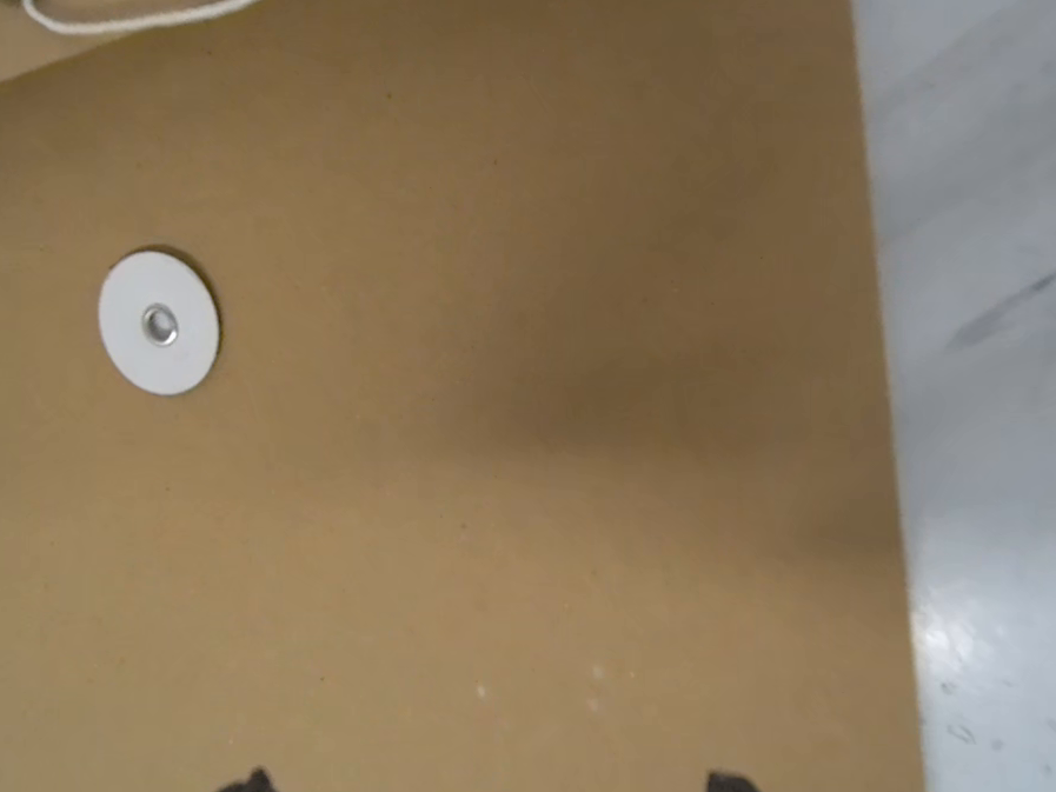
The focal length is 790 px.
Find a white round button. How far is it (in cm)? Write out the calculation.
Pixel: (161, 320)
Opposite edges: (159, 251), (159, 394)
Size in the image = 394 − 251 = 143 px
Physical size ≈ 2.6 cm
Distance = focal length × physical size / size in the image = 790 × 2.6 / 143 = 14.4 cm
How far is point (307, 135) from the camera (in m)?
0.14
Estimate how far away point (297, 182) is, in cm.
14.0
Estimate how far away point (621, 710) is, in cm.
14.2
